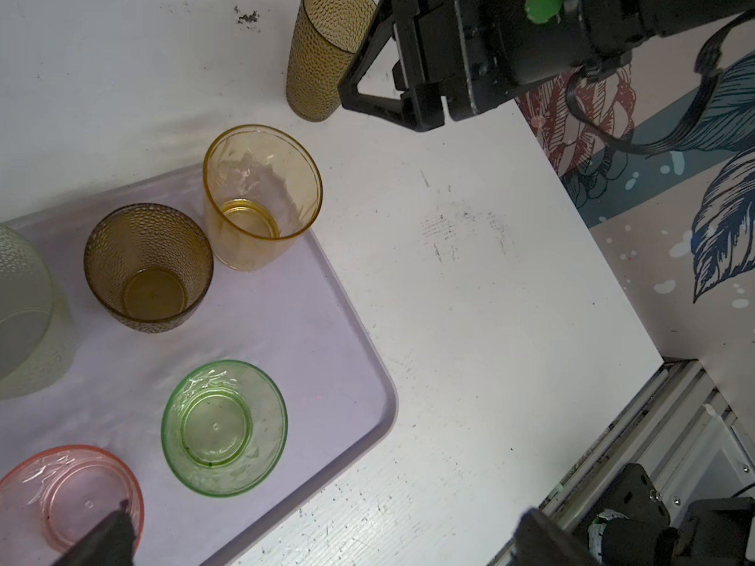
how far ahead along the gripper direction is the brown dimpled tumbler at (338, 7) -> approximately 14.9 in
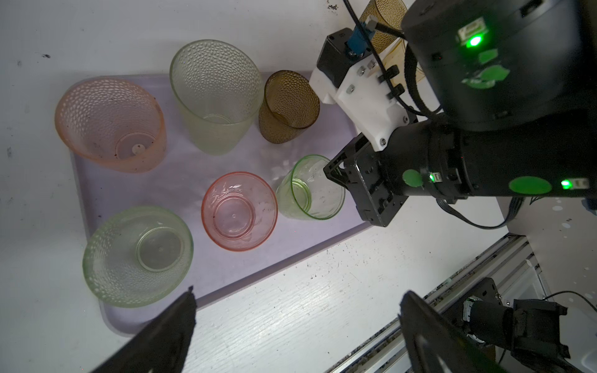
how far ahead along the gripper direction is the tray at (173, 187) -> approximately 6.6 in
